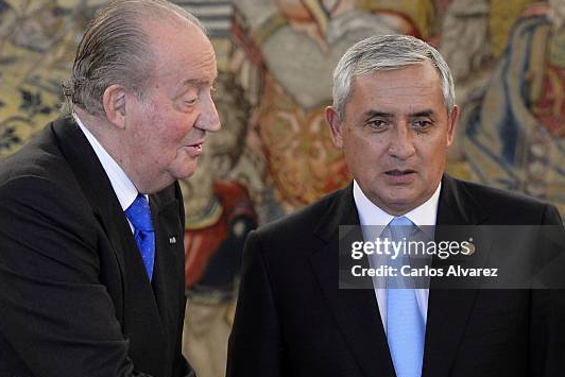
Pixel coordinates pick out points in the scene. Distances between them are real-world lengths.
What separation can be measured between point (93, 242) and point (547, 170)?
378 centimetres

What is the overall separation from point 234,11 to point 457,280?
10.3 feet

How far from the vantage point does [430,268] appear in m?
4.80

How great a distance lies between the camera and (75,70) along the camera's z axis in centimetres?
461

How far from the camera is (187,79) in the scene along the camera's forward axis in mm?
4445

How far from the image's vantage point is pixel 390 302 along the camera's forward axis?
473cm

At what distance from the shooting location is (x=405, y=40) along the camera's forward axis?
4843 millimetres

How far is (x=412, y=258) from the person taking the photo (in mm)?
4794

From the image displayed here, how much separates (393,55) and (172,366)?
3.01 ft

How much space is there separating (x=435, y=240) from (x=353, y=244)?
0.20m

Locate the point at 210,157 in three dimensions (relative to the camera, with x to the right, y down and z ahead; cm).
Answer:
(-28, -12, 776)

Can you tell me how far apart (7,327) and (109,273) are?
0.31 meters

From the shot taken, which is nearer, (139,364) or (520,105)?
(139,364)

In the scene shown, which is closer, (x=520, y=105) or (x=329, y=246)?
(x=329, y=246)

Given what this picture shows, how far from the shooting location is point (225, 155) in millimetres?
7765

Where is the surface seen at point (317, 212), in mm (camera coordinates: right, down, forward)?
(87, 62, 5082)

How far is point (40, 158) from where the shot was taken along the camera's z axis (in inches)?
167

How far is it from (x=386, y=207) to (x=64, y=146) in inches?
34.6

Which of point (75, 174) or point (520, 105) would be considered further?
point (520, 105)

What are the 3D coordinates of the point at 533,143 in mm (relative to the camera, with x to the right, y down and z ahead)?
(968, -172, 7731)

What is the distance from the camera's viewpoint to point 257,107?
7.75m
